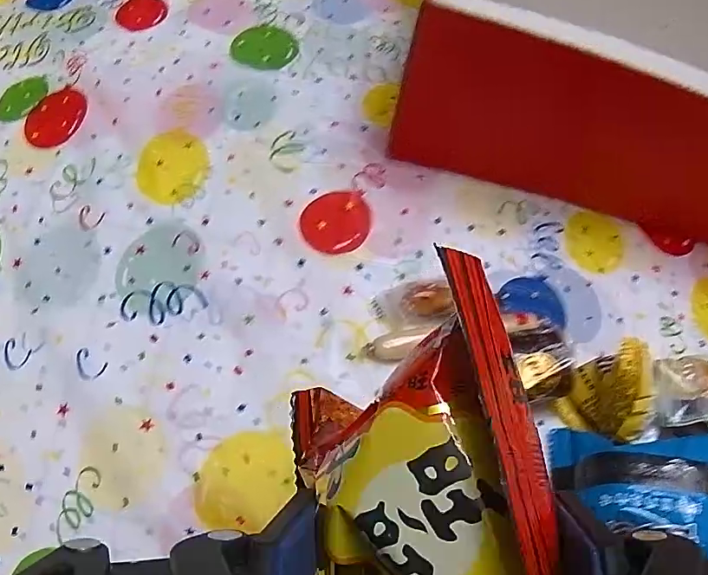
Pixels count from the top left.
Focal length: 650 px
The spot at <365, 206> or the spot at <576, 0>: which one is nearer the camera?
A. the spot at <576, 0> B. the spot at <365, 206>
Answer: B. the spot at <365, 206>
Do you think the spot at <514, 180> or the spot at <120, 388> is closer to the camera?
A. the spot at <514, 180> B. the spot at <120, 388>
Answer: B. the spot at <120, 388>
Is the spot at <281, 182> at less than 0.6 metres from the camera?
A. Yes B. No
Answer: A. Yes
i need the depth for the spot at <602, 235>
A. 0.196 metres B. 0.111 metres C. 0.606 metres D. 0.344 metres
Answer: D. 0.344 metres
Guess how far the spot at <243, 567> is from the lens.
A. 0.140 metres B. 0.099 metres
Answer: B. 0.099 metres
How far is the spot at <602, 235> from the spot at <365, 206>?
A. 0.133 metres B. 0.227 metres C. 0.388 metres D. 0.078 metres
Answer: A. 0.133 metres
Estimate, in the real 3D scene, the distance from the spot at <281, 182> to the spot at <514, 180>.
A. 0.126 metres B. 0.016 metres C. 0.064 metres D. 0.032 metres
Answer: A. 0.126 metres
